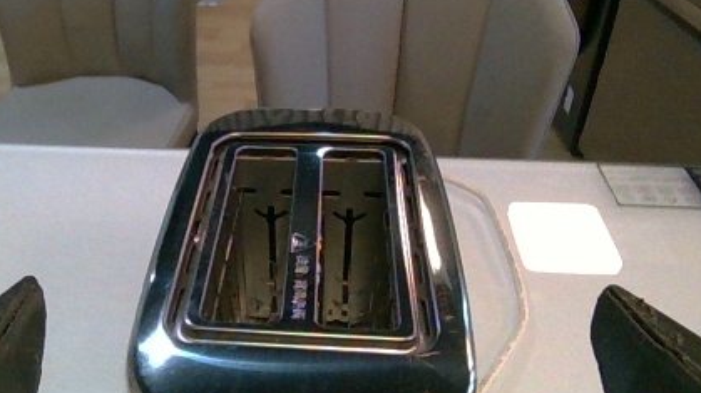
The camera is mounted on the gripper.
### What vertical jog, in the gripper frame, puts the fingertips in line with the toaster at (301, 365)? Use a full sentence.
The gripper's vertical error to the toaster at (301, 365), expressed in its own frame, is 14.5cm down.

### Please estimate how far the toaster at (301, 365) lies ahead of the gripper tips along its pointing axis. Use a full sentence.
In the gripper's forward direction, the gap from the tips to the toaster at (301, 365) measures 12.1cm.

